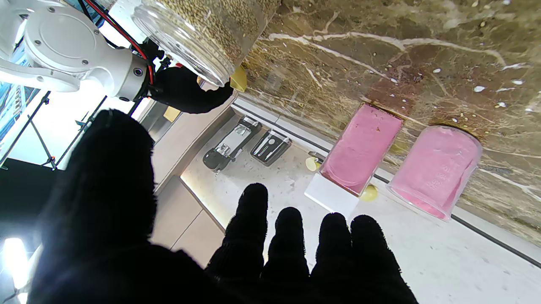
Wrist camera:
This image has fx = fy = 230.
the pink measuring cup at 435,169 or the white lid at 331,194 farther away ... white lid
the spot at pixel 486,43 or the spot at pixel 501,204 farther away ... spot at pixel 501,204
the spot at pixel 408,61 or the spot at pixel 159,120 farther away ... spot at pixel 159,120
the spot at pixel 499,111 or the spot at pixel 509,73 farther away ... spot at pixel 499,111
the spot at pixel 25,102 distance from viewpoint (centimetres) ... 164.6
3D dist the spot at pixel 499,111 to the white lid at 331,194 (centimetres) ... 15.9
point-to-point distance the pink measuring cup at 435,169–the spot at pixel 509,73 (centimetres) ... 9.9
